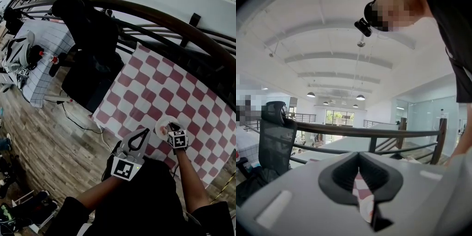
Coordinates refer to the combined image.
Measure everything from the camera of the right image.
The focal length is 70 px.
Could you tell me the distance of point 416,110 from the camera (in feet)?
10.132

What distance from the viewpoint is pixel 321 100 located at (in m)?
5.746

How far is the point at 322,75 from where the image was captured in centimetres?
354.0

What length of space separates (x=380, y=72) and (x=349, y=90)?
252.1 centimetres

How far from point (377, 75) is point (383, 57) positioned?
127.9cm

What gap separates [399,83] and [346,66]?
8.516 ft

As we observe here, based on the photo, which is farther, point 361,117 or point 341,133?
point 361,117

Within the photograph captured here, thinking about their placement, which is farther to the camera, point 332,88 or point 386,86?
point 332,88

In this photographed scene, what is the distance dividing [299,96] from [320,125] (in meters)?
5.086

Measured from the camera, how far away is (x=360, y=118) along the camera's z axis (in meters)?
5.684

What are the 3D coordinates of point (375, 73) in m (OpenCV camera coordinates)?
(1.138, -2.406, 3.281)

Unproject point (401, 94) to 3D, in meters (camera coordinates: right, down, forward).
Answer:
(1.893, -0.962, 2.388)

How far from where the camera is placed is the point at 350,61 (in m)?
2.601

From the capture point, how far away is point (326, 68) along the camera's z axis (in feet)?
10.309

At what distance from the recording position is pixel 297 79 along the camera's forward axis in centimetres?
346.3

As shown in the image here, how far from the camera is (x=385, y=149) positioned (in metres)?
2.198

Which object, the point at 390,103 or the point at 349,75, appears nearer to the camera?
the point at 390,103
